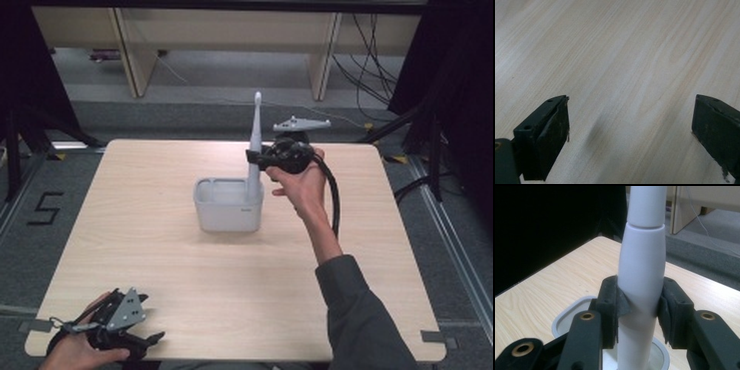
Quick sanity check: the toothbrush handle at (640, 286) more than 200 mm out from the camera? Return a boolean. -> False
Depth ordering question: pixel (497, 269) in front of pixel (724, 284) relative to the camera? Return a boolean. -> True
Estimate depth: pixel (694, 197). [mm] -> Approx. 1372 mm.
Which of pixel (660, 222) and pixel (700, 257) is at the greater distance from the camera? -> Pixel (700, 257).
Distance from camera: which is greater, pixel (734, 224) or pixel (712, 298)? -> Pixel (734, 224).
